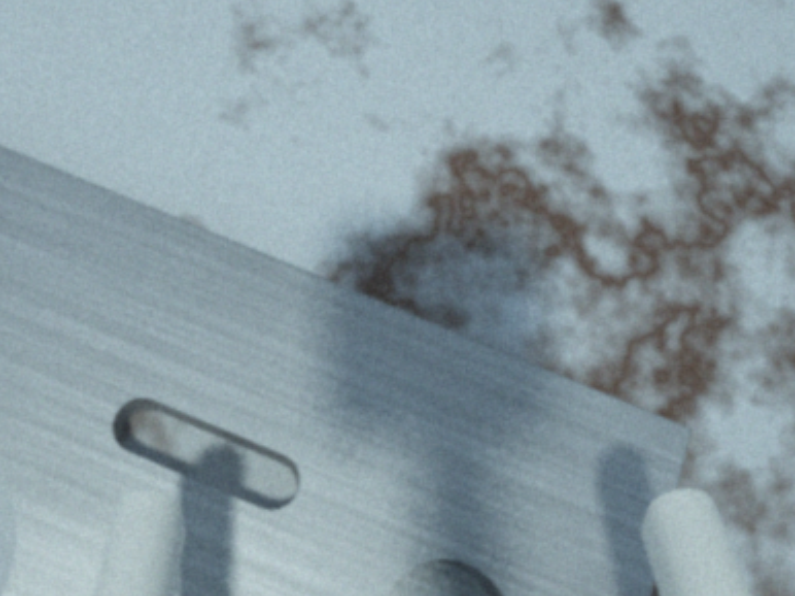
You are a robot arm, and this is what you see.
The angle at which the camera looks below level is 70 degrees.
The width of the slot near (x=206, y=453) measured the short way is 1.1 centimeters.
